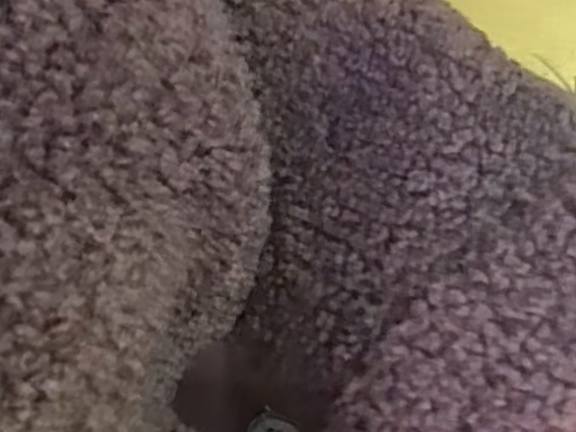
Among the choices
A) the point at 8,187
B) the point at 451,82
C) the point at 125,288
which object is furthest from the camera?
the point at 451,82

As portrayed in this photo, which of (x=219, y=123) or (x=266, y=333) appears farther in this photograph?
(x=266, y=333)

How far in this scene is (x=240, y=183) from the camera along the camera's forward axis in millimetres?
207

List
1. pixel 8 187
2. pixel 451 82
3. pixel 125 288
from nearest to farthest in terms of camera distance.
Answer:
pixel 8 187 → pixel 125 288 → pixel 451 82

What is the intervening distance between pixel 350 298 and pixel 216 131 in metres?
0.055

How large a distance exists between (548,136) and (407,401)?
8.0 centimetres

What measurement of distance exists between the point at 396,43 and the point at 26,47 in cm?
11.0

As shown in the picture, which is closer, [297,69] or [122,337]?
[122,337]

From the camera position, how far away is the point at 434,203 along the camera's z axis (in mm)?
204

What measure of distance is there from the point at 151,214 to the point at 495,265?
0.079 metres

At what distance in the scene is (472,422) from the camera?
0.181 meters

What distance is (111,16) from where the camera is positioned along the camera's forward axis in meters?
0.161

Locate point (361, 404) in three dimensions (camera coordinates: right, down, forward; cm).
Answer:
(1.9, 4.5, 19.8)

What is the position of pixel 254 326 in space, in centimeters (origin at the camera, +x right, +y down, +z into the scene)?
(-0.8, 3.0, 23.6)

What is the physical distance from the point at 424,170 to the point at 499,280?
39 mm

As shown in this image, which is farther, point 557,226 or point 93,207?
point 557,226

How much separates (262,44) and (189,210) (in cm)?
6.1

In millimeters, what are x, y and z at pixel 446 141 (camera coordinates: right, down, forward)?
(43, -20, 211)

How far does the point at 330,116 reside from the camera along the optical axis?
23.5cm

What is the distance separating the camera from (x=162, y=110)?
176 millimetres

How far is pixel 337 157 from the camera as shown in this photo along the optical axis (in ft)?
0.745

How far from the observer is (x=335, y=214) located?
0.221m

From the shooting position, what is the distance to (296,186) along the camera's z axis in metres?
0.233
